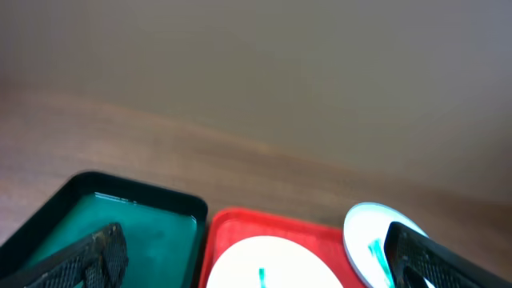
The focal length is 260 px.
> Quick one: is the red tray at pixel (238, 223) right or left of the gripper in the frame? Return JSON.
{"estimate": "left"}
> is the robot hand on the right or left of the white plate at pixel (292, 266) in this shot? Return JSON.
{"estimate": "left"}
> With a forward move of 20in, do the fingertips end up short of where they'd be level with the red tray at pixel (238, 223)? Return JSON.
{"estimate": false}
